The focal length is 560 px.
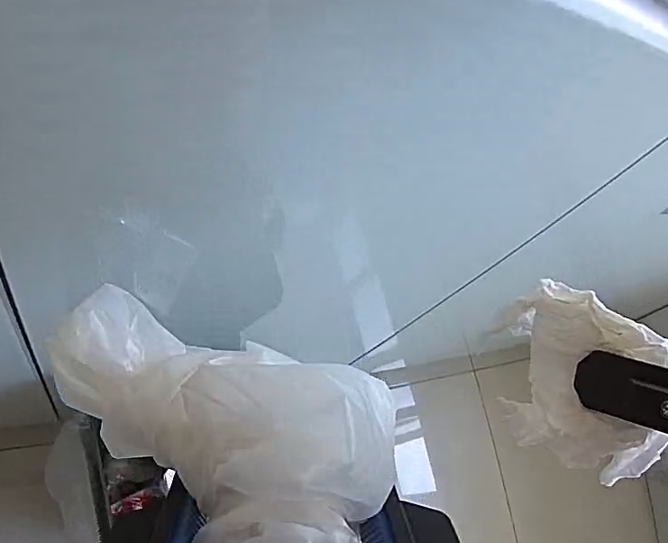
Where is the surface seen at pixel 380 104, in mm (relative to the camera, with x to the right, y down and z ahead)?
(19, -66, 213)

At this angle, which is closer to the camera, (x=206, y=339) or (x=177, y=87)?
(x=177, y=87)

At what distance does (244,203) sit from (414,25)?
0.123 m

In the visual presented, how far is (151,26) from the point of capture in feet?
0.475

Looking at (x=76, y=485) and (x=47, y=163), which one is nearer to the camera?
(x=47, y=163)

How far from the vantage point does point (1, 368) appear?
15.23 inches

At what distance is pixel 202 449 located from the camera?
9.9 centimetres

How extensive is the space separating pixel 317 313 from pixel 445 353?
430 millimetres

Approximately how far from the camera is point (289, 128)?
0.701 feet

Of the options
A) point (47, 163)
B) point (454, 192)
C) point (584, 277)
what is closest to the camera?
point (47, 163)

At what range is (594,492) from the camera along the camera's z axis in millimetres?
1008

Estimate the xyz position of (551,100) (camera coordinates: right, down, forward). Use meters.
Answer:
(0.101, -0.080, 0.235)

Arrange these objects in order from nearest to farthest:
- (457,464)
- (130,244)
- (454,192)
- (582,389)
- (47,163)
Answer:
(582,389), (47,163), (130,244), (454,192), (457,464)

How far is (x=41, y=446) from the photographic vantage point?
645 mm

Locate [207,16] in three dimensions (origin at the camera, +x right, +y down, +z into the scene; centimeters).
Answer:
(-3.5, -7.5, 14.8)

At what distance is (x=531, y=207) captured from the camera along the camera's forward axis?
0.356m

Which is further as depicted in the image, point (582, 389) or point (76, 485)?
point (76, 485)

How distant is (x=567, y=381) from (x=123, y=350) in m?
0.137

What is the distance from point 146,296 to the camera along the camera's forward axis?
1.088ft

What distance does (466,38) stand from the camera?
18.5cm

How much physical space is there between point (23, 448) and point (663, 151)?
0.776m

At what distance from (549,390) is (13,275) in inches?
10.08

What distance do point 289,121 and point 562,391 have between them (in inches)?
5.49
